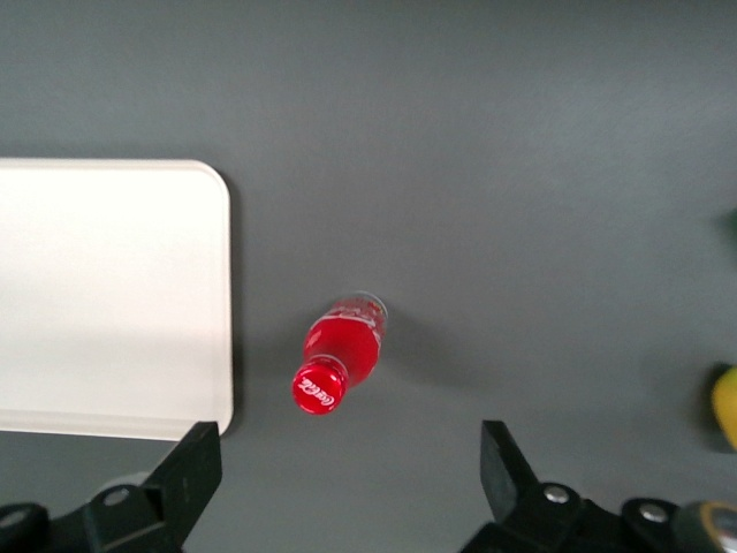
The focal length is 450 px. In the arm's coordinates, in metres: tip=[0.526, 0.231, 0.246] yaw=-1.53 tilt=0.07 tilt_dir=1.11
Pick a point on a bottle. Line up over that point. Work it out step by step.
Bottle: pixel (341, 348)
Going straight down, the gripper lands at: (376, 330)
Error right in the image ≈ -0.018 m
Error up in the image ≈ -0.001 m
Image right, in the arm's axes = (cos(yaw), sin(yaw)) = (cos(-1.53), sin(-1.53)) = (0.041, -0.999)
Image up, in the arm's axes = (-sin(yaw), cos(yaw)) = (0.999, 0.041)
Move = error right · image right + error up · image up = -0.018 · (0.041, -0.999) + (-0.001) · (0.999, 0.041) = (-0.002, 0.018) m
New position = tip + move = (0.526, 0.231) + (-0.002, 0.018) = (0.524, 0.249) m
Distance to move = √((-0.002)² + 0.018²) = 0.018 m
Lined up before moving (within 0.02 m)? 0.018 < 0.02, so yes
